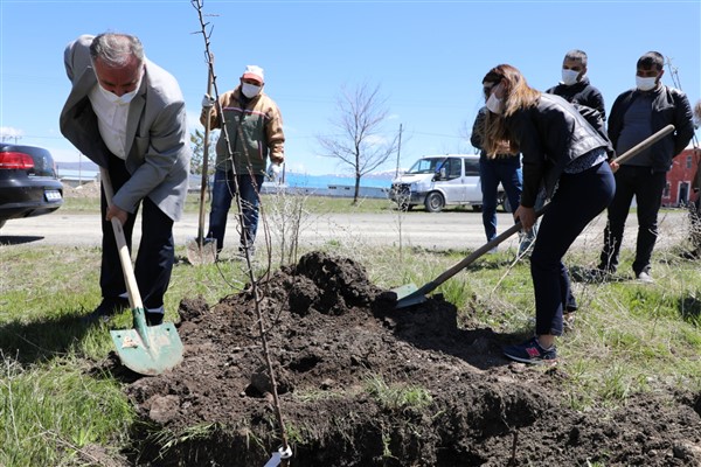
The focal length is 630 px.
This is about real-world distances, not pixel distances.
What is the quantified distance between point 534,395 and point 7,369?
2494mm

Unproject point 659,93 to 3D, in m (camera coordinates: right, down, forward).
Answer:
(2.60, -1.18, 5.27)

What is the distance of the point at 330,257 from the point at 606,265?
2.54 m

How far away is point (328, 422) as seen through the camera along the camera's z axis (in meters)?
2.76

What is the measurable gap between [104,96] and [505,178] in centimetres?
397

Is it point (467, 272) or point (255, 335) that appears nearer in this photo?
point (255, 335)

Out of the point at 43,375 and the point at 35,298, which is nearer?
the point at 43,375

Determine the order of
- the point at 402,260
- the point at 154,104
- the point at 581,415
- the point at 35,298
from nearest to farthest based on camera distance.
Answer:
1. the point at 581,415
2. the point at 154,104
3. the point at 35,298
4. the point at 402,260

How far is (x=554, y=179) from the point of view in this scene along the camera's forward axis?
10.8ft

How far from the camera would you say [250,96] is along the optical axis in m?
6.09

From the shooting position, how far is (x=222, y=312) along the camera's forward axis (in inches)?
150

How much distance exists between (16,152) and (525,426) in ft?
23.8

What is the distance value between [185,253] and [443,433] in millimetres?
4458

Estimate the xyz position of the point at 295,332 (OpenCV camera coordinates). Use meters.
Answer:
(-0.32, 0.56, 3.55)

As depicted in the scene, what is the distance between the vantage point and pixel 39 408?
2.64 m

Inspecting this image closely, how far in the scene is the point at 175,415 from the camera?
8.95 ft

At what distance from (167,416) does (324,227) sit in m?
8.56

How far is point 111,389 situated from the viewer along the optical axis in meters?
2.88

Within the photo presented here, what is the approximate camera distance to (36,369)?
3105mm

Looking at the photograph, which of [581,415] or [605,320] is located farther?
[605,320]

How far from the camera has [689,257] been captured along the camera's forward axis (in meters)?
6.66

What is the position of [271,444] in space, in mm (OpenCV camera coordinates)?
(-333, 889, 2637)

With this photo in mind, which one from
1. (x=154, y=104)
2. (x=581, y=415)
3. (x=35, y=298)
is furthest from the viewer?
(x=35, y=298)
